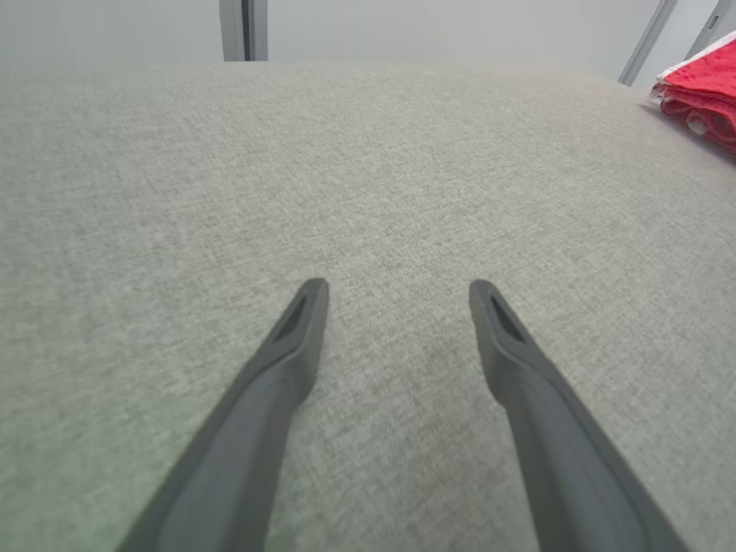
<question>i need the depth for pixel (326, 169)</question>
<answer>Around 166 mm.</answer>
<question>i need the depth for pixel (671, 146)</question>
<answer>Around 262 mm.</answer>
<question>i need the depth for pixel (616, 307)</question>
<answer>Around 134 mm.</answer>
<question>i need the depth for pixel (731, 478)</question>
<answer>Around 97 mm.</answer>
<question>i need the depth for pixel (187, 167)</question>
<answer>Around 155 mm.</answer>
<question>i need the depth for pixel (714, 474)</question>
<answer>Around 97 mm.</answer>
